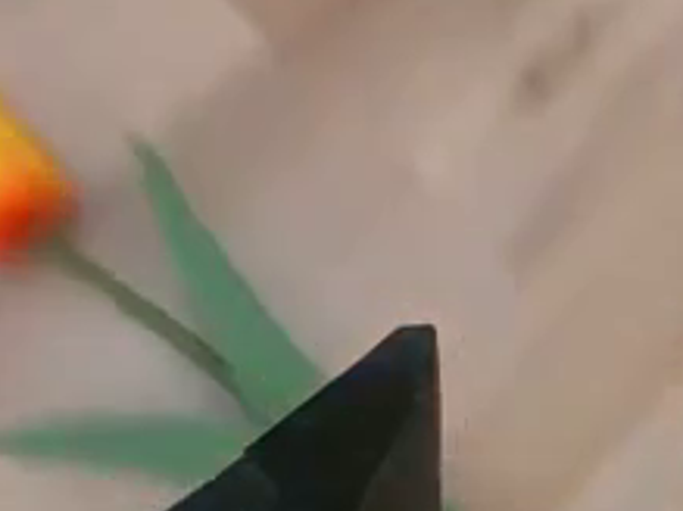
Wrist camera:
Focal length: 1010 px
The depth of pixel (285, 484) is 7.2 centimeters.
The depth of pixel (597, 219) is 25.9 centimeters.
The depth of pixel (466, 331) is 25.0 centimeters.
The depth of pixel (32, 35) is 25.2 centimeters.
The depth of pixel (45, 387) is 23.9 centimeters.
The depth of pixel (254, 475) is 7.4 centimeters.
